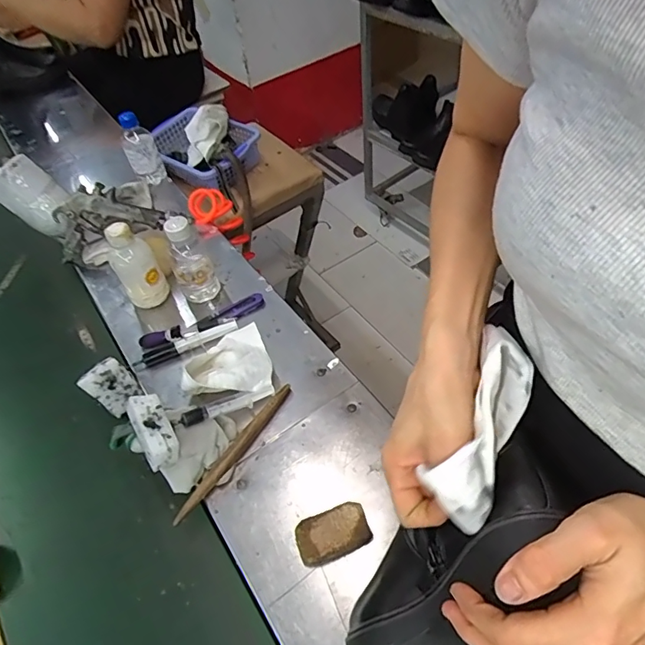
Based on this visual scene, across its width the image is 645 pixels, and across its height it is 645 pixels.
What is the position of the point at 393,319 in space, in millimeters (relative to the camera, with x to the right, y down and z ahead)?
(255, -10, 1664)

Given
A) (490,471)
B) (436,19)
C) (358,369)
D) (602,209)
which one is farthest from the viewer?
(358,369)

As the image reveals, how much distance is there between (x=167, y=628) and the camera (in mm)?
467

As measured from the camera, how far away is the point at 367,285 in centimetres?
182.3

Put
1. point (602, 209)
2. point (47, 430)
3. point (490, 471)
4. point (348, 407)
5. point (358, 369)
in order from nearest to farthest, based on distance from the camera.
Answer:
1. point (602, 209)
2. point (490, 471)
3. point (348, 407)
4. point (47, 430)
5. point (358, 369)

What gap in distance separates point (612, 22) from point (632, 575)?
0.782 ft

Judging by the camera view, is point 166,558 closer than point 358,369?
Yes

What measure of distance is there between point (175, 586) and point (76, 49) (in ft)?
5.18

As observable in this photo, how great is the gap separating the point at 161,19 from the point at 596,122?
150.3 cm

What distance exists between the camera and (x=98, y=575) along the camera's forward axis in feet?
1.69

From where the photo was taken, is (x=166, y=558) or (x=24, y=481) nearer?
(x=166, y=558)

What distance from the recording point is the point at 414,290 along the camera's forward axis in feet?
5.76

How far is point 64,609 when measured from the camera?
0.49m

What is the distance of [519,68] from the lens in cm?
26.4

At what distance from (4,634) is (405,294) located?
1493 millimetres

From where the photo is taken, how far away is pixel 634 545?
22.6 centimetres

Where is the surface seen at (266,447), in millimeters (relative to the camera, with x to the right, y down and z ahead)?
(-66, 146, 543)

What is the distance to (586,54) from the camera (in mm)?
177

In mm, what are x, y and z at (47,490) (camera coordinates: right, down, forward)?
(-345, 210, 581)

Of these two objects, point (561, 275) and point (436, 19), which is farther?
point (436, 19)

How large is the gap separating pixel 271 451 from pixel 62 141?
1.02m

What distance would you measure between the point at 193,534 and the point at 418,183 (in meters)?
2.02

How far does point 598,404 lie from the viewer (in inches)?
10.40
